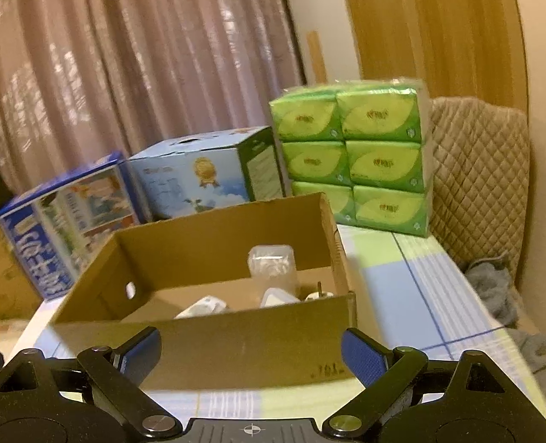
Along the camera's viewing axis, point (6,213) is 0.443 m out.
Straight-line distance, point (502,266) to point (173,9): 1.561 m.
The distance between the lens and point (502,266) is 0.679 m.
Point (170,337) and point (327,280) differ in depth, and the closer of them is point (170,337).
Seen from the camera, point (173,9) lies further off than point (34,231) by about 0.674 m.
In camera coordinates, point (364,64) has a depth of 0.587 m.
